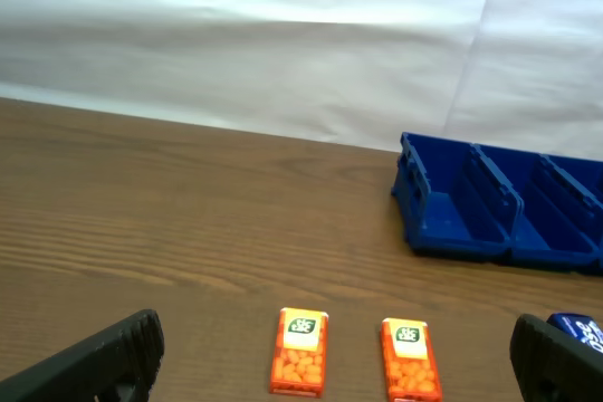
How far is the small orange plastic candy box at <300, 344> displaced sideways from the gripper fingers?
left 29 millimetres
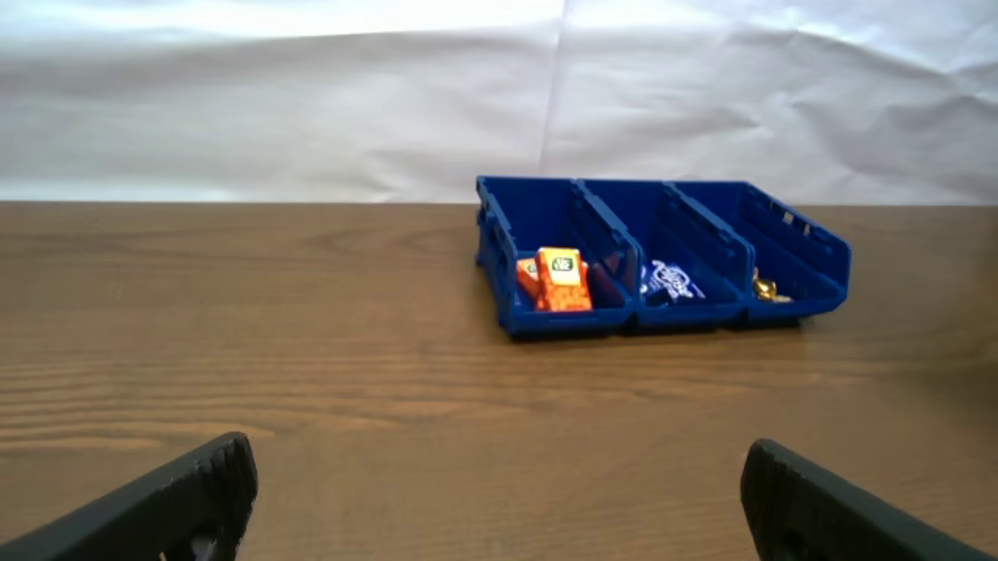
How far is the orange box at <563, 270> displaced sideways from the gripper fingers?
right 41 millimetres
